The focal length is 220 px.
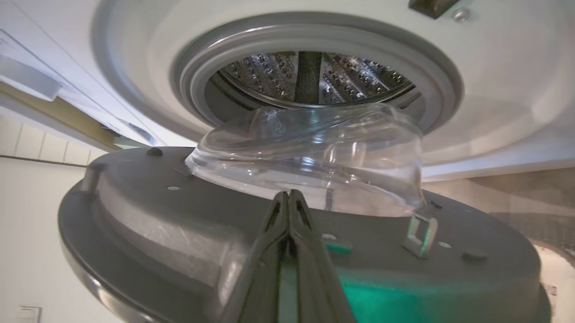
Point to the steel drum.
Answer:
(310, 76)

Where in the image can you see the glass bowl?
[315,157]

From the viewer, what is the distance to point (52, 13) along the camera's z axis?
0.13 meters
